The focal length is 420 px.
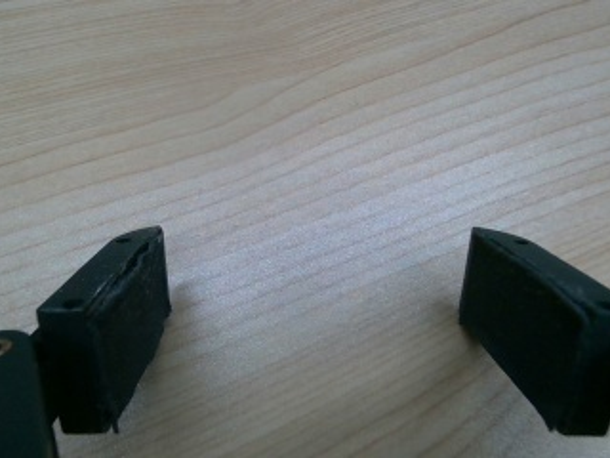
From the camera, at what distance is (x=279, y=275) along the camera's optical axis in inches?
4.29

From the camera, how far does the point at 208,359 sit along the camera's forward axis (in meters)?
0.10

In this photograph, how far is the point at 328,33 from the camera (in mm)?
158

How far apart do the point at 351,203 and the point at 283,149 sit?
0.03 metres

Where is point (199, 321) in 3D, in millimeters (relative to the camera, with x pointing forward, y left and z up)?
(101, 26, -23)

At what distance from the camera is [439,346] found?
0.337ft

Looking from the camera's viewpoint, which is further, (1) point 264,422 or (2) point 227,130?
(2) point 227,130

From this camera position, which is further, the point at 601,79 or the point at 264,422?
the point at 601,79

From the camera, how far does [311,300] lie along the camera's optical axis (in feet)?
0.35

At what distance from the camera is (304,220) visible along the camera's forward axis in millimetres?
118

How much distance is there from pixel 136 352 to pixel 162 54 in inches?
4.59

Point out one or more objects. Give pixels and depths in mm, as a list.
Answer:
- worktop (281, 115): 137 mm

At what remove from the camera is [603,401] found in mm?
65

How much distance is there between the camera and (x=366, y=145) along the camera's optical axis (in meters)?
0.13

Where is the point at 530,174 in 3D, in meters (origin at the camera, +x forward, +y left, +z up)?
(0.130, -0.068, 0.016)

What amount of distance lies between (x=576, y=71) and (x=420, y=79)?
0.187 feet

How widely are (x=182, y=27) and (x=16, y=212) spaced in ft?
0.30

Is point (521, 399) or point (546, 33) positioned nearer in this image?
point (521, 399)
